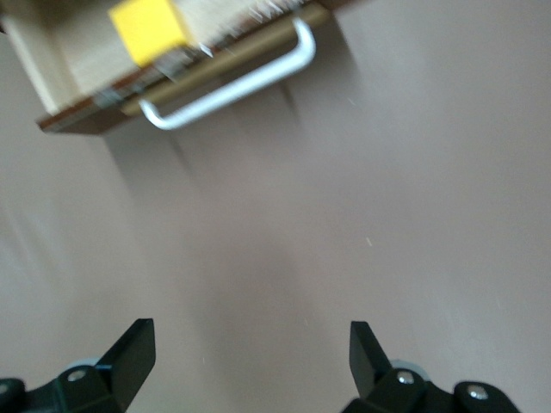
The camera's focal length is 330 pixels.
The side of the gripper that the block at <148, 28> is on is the left.
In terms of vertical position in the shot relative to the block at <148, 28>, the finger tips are further down.
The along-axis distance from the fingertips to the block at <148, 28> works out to 0.140 m.
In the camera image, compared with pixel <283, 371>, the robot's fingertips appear higher.
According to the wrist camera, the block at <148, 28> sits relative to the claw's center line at 0.196 m up.
